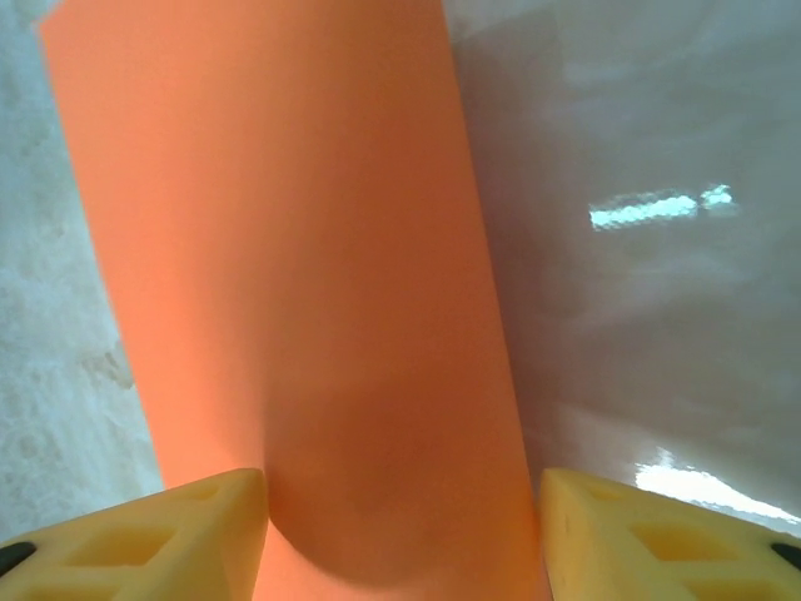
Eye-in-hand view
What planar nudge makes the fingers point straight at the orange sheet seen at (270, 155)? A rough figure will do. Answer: left 2 centimetres / up 6 centimetres
